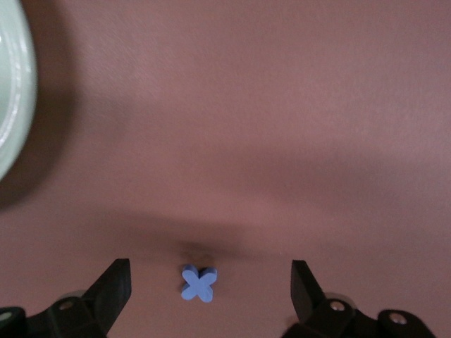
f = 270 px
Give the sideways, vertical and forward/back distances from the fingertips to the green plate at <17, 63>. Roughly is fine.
Left 10cm, up 12cm, back 1cm

